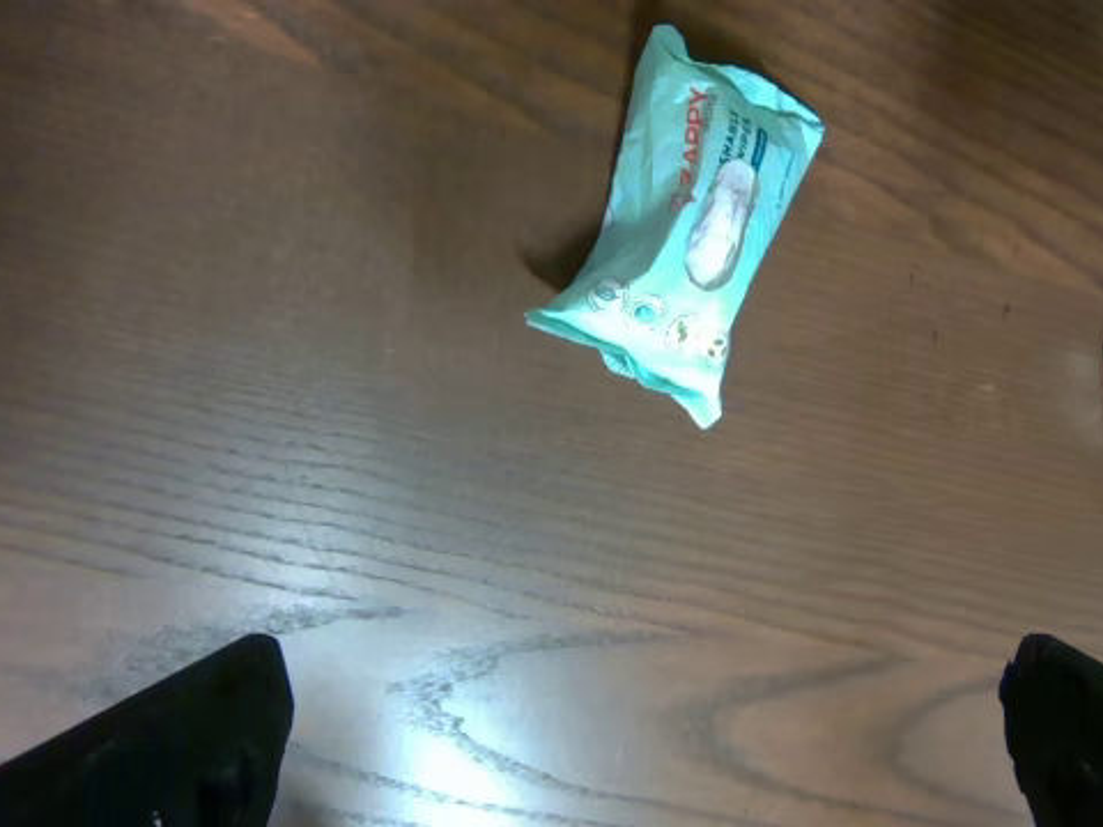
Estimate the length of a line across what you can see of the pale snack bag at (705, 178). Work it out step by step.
True size ~ 11.5 cm
Edge pixels: (620, 372), (752, 74)
Size in the image = sqrt((752 - 620)**2 + (372 - 74)**2) = 326 px
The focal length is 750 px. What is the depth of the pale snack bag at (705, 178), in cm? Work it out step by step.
Distance = focal length * true size / size in the image = 750 * 11.5 / 326 = 26.5 cm
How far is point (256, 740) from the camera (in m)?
0.091
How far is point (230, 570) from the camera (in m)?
0.260
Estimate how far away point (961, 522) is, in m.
0.341
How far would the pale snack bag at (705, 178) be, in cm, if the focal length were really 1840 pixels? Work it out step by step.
Distance = focal length * true size / size in the image = 1840 * 11.5 / 326 = 64.9 cm
